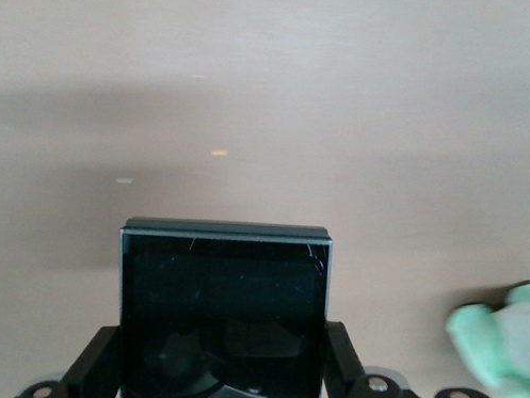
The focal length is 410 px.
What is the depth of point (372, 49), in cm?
33.3
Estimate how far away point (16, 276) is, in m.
0.36
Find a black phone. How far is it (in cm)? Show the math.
Location: (223, 300)
Edges: (122, 329), (323, 329)
Span in the image = 323 − 122 = 201 px
Actual span ≈ 7.1 cm
Depth = focal length × actual span ÷ span in the image = 410 × 7.1 ÷ 201 = 14.5 cm
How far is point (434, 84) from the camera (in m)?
0.34
